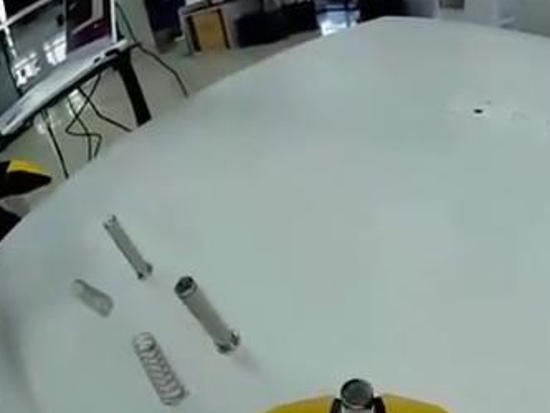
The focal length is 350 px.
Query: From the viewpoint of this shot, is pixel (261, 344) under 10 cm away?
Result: No.
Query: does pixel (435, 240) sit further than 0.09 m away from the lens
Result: Yes.
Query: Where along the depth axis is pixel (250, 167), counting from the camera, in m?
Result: Close to 0.366 m.
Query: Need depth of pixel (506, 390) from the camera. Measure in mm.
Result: Approximately 129 mm.
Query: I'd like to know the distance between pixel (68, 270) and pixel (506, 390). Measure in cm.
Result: The distance is about 38.9 cm.
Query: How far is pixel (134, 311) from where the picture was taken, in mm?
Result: Somewhere near 249 mm.
